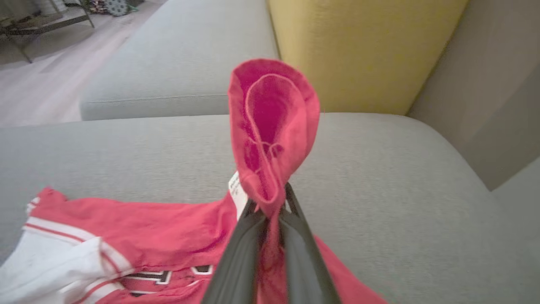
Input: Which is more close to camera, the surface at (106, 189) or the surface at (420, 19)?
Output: the surface at (106, 189)
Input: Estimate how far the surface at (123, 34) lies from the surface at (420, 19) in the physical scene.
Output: 222.7 centimetres
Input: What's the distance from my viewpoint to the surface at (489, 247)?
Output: 24.0 centimetres
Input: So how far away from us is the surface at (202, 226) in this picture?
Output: 23.1 centimetres
